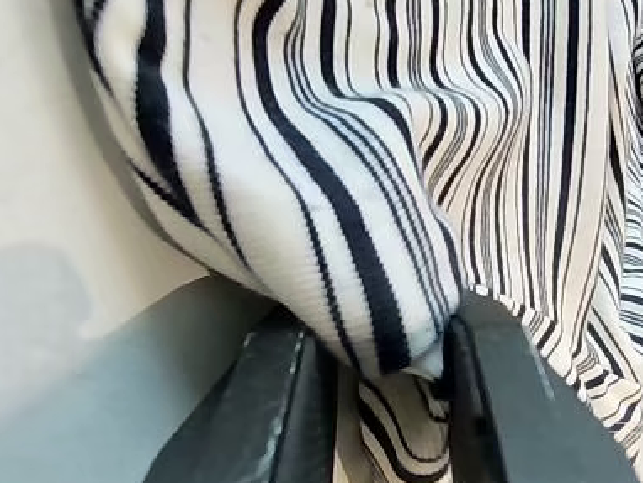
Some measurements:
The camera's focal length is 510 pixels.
1. I'd like the distance from the camera to the surface at [490, 404]. Give it in millimetres. Roughly is fine. Spell it out.
fifty-eight millimetres
2. In this picture, how far from the camera is the surface at [285, 221] (millimetres)? Roughly is fine. Spell it out.
seventy millimetres
3. How far does the camera sit from the surface at [17, 209] (millimetres)? Roughly is fine. Spell it out.
seventy-seven millimetres
4. How far does the surface at [31, 461] lie from the point of view of this shot (millimetres)? Roughly is fine. Spell it out.
seventy-four millimetres
5. i need the depth for the surface at [389, 246]
Give it in millimetres. Roughly is fine. Spell it out.
seventy-one millimetres
